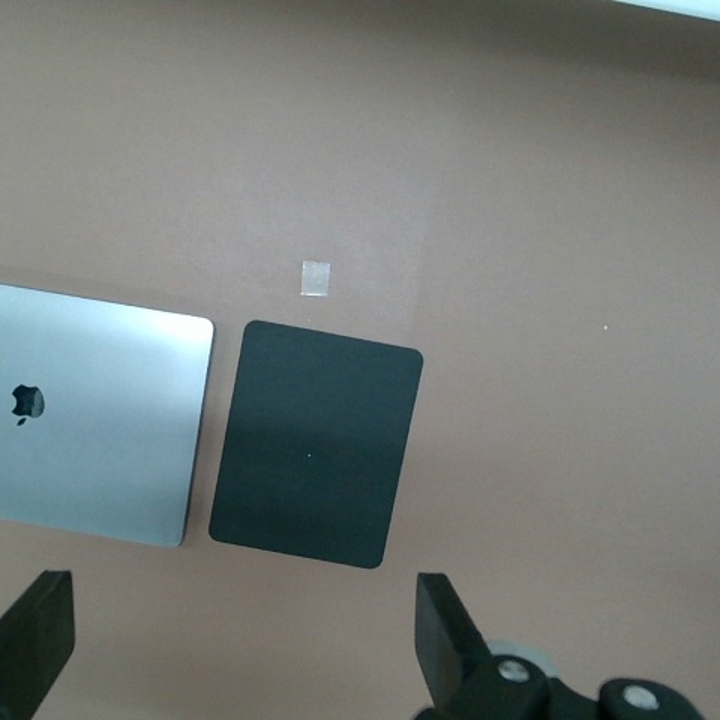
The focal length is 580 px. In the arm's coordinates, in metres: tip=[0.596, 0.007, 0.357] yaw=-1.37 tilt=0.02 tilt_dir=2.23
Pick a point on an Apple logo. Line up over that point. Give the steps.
Apple logo: pixel (29, 398)
Where the gripper would land: (279, 396)
Error right in the image ≈ -0.223 m
Error up in the image ≈ 0.004 m
Image right, in the arm's axes = (cos(yaw), sin(yaw)) = (cos(-1.37), sin(-1.37)) = (0.199, -0.980)
Image up, in the arm's axes = (-sin(yaw), cos(yaw)) = (0.980, 0.199)
Move = error right × image right + error up × image up = -0.223 × (0.199, -0.980) + 0.004 × (0.980, 0.199) = (-0.040, 0.219) m
New position = tip + move = (0.596, 0.007) + (-0.040, 0.219) = (0.556, 0.226) m
Length of the move = √((-0.040)² + 0.219²) = 0.223 m
Already lined up (within 0.02 m)? 0.223 ≥ 0.02, so no
